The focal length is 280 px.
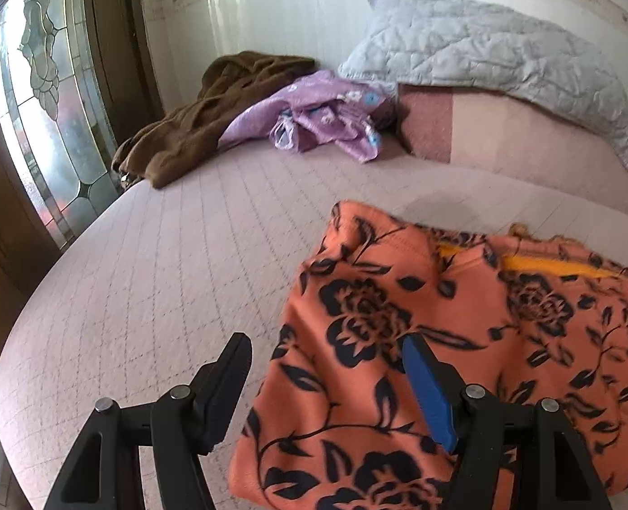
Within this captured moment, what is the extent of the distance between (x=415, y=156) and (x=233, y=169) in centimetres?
32.6

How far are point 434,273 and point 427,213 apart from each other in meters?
0.134

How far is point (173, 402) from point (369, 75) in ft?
1.585

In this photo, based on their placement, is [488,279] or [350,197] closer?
[488,279]

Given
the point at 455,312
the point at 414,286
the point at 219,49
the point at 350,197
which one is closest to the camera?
the point at 455,312

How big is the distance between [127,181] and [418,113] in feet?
2.091

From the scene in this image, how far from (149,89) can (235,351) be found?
1.061 m

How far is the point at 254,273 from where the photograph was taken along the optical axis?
26.4cm

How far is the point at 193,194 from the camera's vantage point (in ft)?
1.321

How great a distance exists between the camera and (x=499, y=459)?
41mm

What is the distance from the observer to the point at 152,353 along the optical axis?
0.201 meters

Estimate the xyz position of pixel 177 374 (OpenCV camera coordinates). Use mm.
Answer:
(-110, 94, 186)

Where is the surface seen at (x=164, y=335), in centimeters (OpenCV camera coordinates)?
(-13.5, 7.1, 21.6)

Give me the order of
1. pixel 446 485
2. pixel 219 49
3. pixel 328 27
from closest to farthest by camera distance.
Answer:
pixel 446 485 → pixel 328 27 → pixel 219 49

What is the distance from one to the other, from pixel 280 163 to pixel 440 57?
0.321 m

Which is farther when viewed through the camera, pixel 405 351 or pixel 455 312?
pixel 455 312

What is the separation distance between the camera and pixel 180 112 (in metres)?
0.495

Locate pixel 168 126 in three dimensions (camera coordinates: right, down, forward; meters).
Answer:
(-0.309, -0.275, 0.482)

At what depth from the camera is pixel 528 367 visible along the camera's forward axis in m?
0.138

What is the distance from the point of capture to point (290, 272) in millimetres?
261

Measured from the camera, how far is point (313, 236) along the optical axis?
295 millimetres

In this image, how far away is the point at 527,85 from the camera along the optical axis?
28.1cm

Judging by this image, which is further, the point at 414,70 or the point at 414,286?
the point at 414,70
